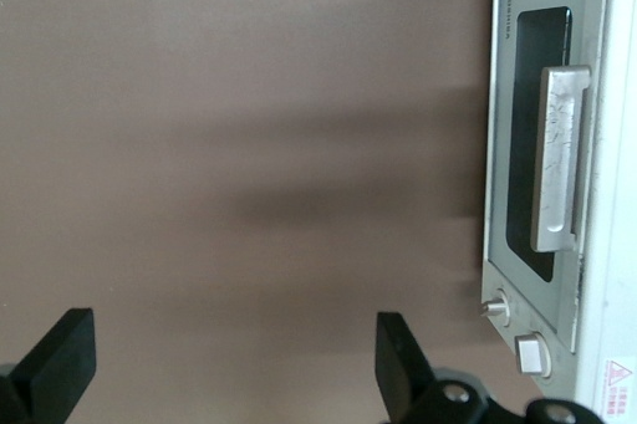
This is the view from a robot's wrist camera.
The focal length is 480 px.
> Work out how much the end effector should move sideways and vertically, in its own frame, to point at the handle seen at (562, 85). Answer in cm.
20.5 to the right; 7.4 up
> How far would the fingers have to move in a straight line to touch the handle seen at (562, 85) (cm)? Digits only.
28.3
